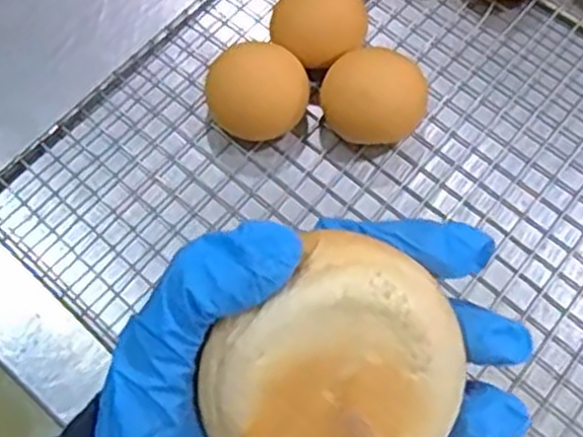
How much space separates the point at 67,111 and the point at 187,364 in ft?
1.36

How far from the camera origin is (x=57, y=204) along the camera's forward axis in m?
0.57

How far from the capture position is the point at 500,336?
0.24m

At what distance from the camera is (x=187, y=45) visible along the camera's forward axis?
62.1cm

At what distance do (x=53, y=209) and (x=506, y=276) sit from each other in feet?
1.08

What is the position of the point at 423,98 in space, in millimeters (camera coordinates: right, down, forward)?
(96, -88, 563)

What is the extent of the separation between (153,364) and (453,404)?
0.280 feet

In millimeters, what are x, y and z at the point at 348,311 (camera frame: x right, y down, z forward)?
(15, 24, 209)

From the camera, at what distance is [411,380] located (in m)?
0.22

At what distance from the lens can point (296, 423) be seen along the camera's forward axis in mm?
218

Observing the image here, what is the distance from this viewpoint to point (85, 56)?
61.1 centimetres

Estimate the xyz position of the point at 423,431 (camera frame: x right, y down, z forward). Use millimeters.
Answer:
(37, 59, 228)

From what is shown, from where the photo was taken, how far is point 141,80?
607 mm

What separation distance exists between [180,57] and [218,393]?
445 mm

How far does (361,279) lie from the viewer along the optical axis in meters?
0.21

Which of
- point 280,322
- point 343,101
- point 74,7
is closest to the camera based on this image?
point 280,322

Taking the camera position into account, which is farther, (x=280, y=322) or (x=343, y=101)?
(x=343, y=101)

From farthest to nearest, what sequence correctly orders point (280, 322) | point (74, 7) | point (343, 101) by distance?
point (74, 7)
point (343, 101)
point (280, 322)

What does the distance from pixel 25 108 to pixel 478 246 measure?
0.45 metres

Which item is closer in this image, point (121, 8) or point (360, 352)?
point (360, 352)

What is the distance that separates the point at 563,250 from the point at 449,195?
0.09m

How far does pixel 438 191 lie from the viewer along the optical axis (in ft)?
1.90
